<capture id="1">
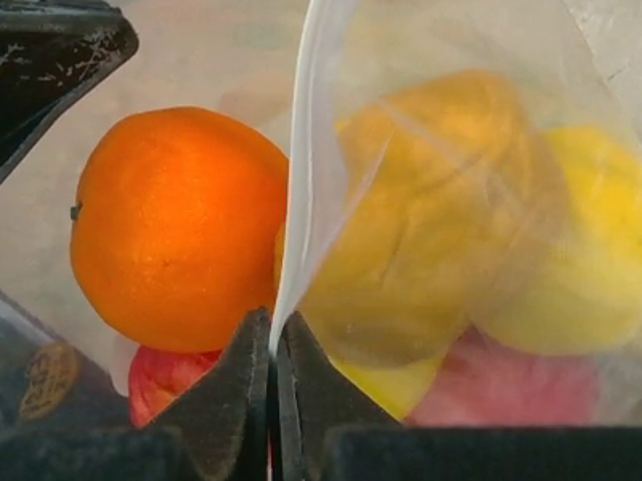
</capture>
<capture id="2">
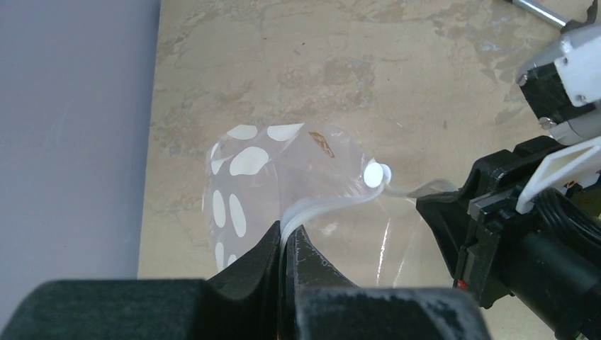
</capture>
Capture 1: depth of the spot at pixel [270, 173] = 195 millimeters
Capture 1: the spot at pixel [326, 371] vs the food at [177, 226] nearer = the spot at pixel [326, 371]
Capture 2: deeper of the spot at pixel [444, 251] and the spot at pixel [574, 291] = the spot at pixel [444, 251]
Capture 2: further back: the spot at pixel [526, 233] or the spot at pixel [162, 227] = the spot at pixel [162, 227]
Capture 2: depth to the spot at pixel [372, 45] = 419 millimeters
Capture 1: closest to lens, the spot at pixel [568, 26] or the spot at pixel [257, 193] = the spot at pixel [257, 193]
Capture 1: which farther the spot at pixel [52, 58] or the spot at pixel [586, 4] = the spot at pixel [586, 4]
